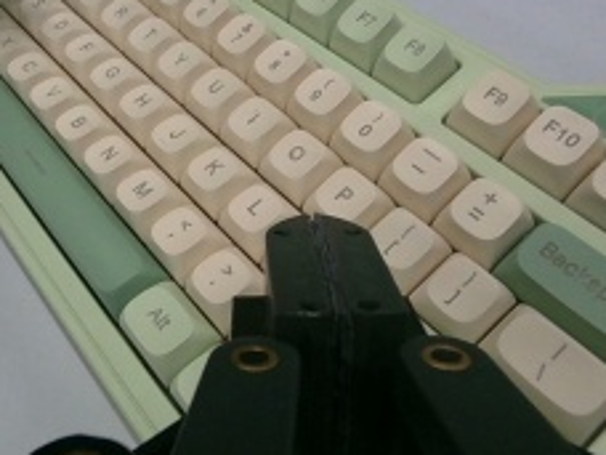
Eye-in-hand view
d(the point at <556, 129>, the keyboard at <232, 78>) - 92 mm
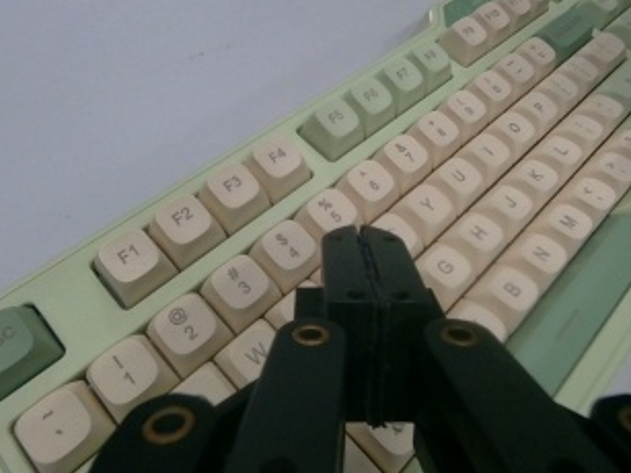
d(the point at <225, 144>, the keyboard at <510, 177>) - 121 mm
